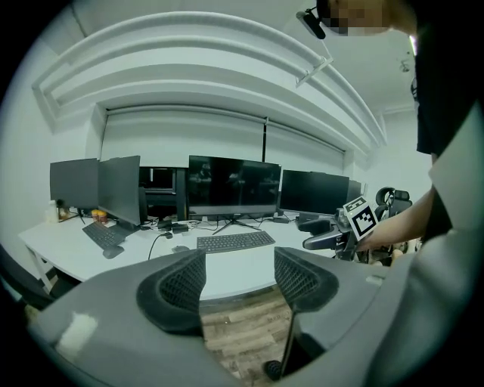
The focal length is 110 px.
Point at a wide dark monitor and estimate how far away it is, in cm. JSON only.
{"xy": [222, 186], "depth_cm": 69.1}
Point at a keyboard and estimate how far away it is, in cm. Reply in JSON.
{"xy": [221, 243], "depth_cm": 55.6}
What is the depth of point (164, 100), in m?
0.752
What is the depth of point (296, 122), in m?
1.125
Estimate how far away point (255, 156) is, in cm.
118.4
